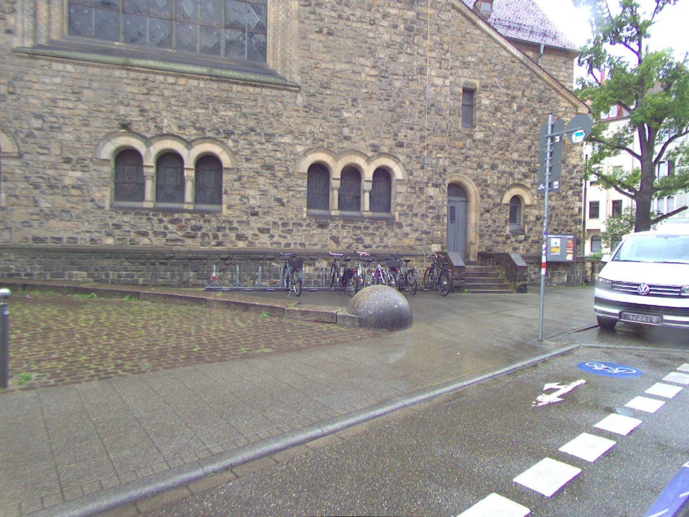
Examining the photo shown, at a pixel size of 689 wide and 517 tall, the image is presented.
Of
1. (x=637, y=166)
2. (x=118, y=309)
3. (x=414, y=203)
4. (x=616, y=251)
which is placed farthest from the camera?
(x=637, y=166)

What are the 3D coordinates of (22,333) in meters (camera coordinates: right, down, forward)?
(-4.39, 0.99, 5.95)

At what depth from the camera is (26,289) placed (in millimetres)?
9025

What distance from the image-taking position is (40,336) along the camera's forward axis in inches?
233

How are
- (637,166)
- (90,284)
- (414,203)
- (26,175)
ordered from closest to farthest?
(90,284) → (26,175) → (414,203) → (637,166)

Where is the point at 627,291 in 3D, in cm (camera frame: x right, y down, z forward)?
(506, 56, 753)

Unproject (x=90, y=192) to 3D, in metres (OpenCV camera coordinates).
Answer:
(-6.67, -1.67, 11.39)

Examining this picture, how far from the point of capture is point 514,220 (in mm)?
17723

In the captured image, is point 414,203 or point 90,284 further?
point 414,203

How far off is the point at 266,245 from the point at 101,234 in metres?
4.31

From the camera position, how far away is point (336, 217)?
13.0 metres

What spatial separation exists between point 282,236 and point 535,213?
9880 mm

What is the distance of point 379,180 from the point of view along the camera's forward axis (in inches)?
546

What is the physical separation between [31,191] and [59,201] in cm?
65

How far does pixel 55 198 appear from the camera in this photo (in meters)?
11.2

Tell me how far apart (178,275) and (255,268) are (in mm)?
2096

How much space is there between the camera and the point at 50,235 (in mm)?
11209

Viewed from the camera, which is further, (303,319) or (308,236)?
(308,236)

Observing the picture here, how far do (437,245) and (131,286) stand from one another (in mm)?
8993

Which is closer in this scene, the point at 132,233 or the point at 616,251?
the point at 616,251

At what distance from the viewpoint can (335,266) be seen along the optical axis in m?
12.2

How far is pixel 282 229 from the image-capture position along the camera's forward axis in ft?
41.7

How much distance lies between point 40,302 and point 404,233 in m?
9.56
